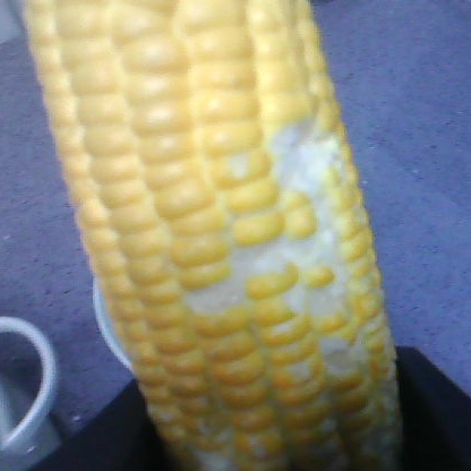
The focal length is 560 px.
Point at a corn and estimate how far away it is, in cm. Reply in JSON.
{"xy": [211, 174], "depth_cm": 7.7}
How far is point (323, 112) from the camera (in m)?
0.084
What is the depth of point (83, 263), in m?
0.438
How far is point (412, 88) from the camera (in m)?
0.532
